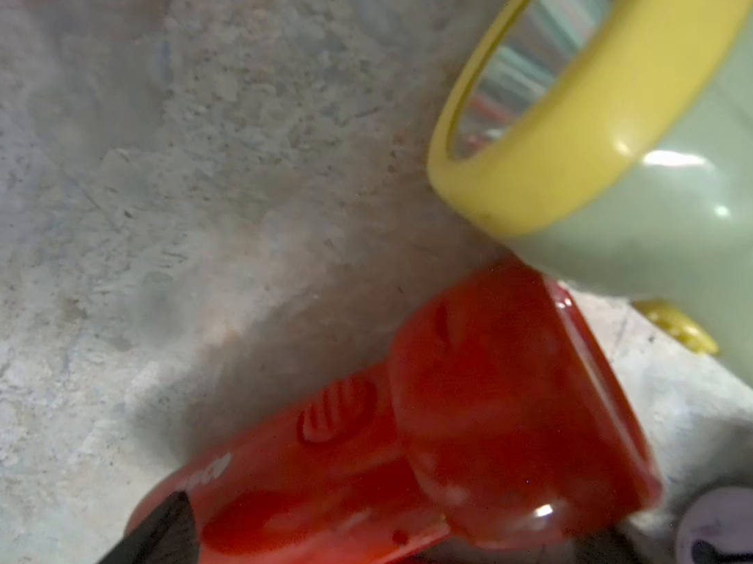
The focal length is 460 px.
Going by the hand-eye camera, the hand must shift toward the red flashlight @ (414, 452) up.
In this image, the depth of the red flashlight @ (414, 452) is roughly 0.09 m.
